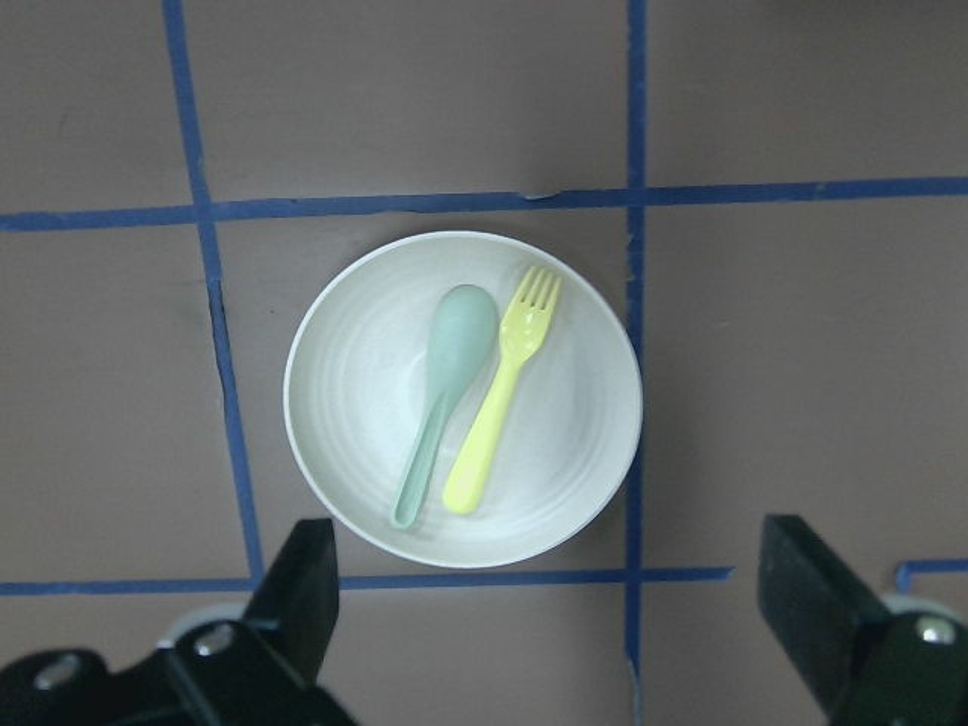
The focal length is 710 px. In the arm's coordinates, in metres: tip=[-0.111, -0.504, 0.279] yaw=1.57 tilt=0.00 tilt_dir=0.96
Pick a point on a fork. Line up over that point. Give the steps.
Fork: at (530, 313)
Spot straight below the gripper: (525, 337)
Error right in the picture ≈ 0.003 m
Error up in the picture ≈ 0.014 m
Picture right, in the arm's axes = (cos(yaw), sin(yaw)) = (cos(1.57), sin(1.57)) = (0.001, 1.000)
Picture up, in the arm's axes = (-sin(yaw), cos(yaw)) = (-1.000, 0.001)
Move = error right * picture right + error up * picture up = 0.003 * (0.001, 1.000) + 0.014 * (-1.000, 0.001) = (-0.014, 0.003) m
Goal = tip + move = (-0.111, -0.504) + (-0.014, 0.003) = (-0.125, -0.501) m
Distance to move = sqrt((-0.014)^2 + 0.003^2) = 0.014 m
Lined up already (within 0.02 m)? 0.014 < 0.02, so yes
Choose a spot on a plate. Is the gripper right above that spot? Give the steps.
Plate: at (354, 384)
Spot straight below the gripper: (525, 337)
Error right in the picture ≈ -0.102 m
Error up in the picture ≈ -0.029 m
Picture right, in the arm's axes = (cos(yaw), sin(yaw)) = (cos(1.57), sin(1.57)) = (0.001, 1.000)
Picture up, in the arm's axes = (-sin(yaw), cos(yaw)) = (-1.000, 0.001)
Move = error right * picture right + error up * picture up = -0.102 * (0.001, 1.000) + (-0.029) * (-1.000, 0.001) = (0.029, -0.102) m
Goal = tip + move = (-0.111, -0.504) + (0.029, -0.102) = (-0.082, -0.606) m
Distance to move = sqrt(0.029^2 + (-0.102)^2) = 0.106 m
Lined up (within 0.02 m)? 0.106 >= 0.02, so no
